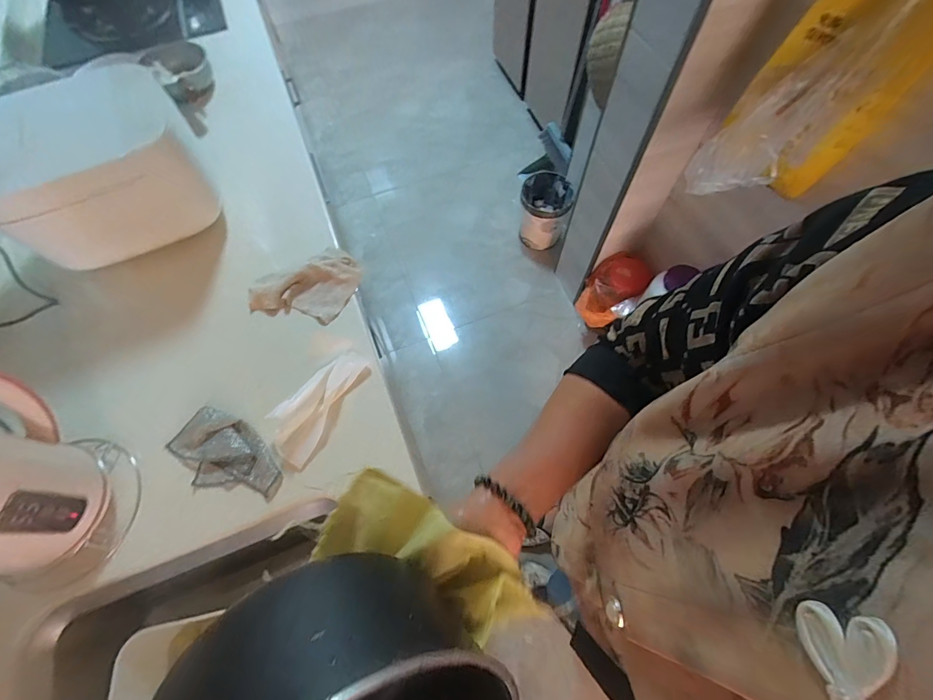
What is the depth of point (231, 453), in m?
0.577
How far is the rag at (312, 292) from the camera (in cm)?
70.1
